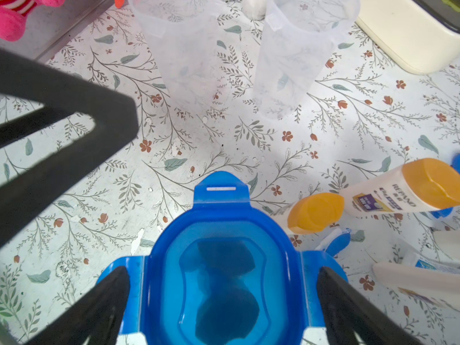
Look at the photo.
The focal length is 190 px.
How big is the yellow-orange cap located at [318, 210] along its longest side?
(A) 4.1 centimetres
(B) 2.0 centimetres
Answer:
A
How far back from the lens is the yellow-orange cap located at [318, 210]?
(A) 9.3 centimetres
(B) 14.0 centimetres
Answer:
B
